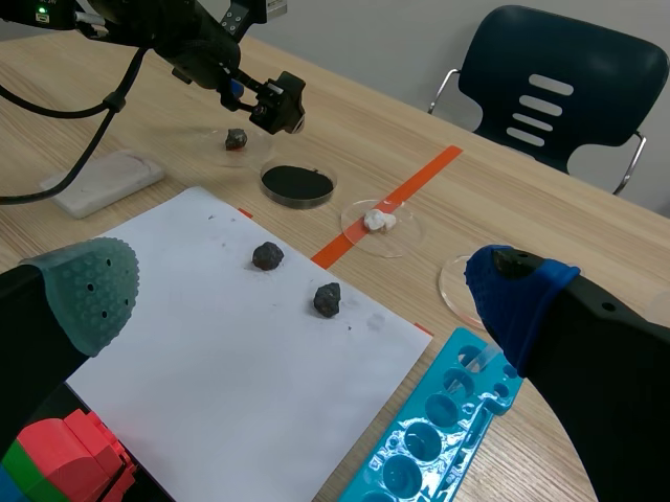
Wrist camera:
Which is nearer in depth, pixel [501, 264] or pixel [563, 242]? Pixel [501, 264]
Can you tell me which is farther away, pixel [586, 150] or the blue rack at [440, 429]? Pixel [586, 150]
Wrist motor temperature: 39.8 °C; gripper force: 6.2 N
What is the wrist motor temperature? 39.8 °C
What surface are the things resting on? A light wooden table
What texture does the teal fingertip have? It is covered in small raised bumps.
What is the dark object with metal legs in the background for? Sitting on
